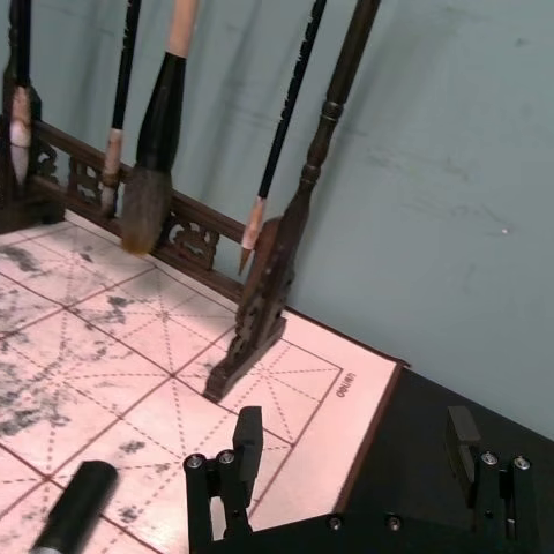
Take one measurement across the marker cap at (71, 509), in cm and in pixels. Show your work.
Real size ≈ 2.1 cm
Edge pixels: (57, 502), (97, 524)
Apparent size = √((97 − 57)² + (524 − 502)²) = 46 px
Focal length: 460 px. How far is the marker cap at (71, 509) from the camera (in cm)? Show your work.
Depth = focal length × real size / apparent size = 460 × 2.1 / 46 = 21.0 cm
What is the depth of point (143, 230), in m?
0.319
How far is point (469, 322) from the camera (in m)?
0.410
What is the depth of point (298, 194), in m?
0.293
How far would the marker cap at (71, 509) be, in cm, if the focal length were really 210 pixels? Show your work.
Depth = focal length × real size / apparent size = 210 × 2.1 / 46 = 9.6 cm
